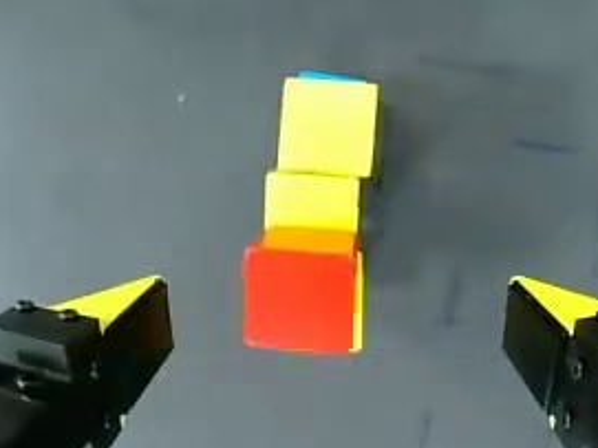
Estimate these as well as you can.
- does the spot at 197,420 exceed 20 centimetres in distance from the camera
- Yes.
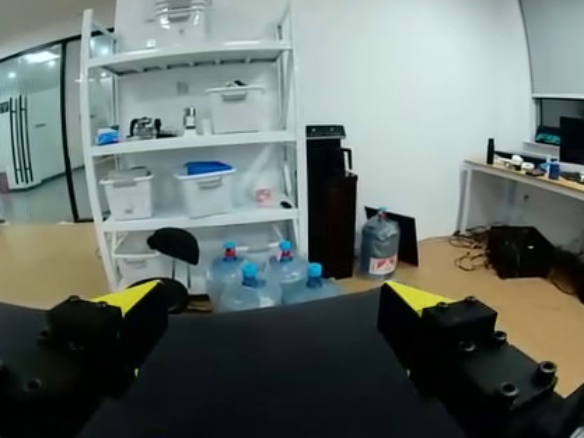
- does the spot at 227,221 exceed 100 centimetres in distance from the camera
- Yes.
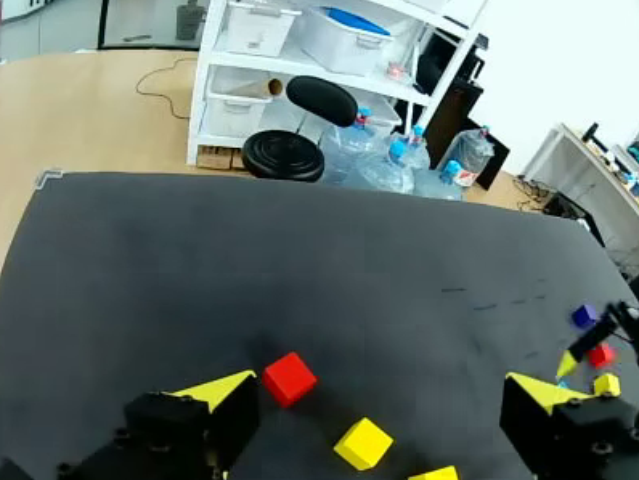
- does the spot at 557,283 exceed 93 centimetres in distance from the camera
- No.
